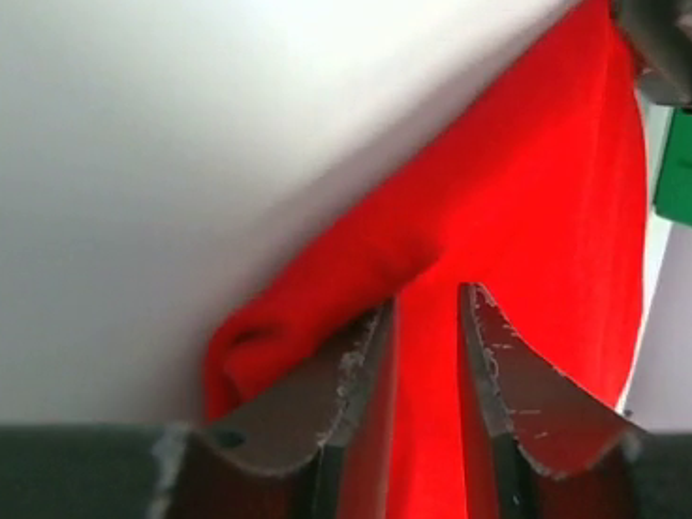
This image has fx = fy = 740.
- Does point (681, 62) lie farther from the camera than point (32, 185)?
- yep
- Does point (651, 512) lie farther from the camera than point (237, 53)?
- nope
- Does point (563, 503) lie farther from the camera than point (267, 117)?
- nope
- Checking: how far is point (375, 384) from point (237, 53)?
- 1.8 inches
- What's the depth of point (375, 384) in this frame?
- 3.7 inches
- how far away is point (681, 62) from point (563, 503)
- 10.4 inches
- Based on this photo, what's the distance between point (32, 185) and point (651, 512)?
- 2.6 inches
